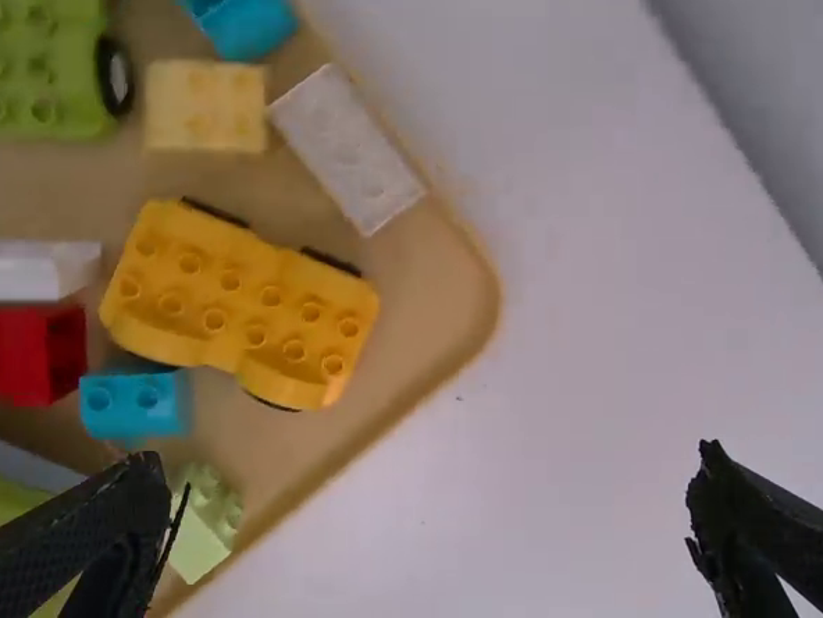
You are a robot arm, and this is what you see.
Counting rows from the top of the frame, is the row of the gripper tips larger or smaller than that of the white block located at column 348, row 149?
Larger
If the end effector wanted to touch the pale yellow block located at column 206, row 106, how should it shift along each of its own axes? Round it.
Left 0.08 meters; up 0.04 meters; forward 0.14 meters
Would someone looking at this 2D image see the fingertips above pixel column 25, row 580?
Yes
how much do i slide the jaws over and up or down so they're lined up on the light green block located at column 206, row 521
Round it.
Left 0.09 meters; down 0.10 meters
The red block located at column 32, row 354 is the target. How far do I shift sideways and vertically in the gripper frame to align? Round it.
Left 0.14 meters; down 0.03 meters
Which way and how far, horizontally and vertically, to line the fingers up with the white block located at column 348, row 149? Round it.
Left 0.03 meters; up 0.03 meters
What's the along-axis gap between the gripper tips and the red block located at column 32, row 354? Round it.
Approx. 0.09 meters
